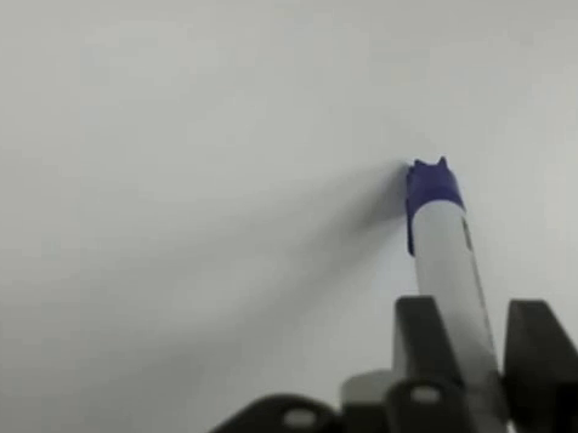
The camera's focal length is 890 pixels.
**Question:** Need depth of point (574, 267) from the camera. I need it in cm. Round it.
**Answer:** Point (574, 267) sits about 30 cm away.

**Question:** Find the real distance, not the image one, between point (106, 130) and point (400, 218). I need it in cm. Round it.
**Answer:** Somewhere around 9 cm.

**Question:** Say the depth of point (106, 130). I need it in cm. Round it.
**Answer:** I'd say 25 cm.

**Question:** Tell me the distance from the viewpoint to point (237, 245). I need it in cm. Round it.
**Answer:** Somewhere near 26 cm.

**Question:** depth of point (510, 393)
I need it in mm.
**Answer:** The depth is 160 mm.

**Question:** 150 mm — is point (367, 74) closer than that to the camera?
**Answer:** no

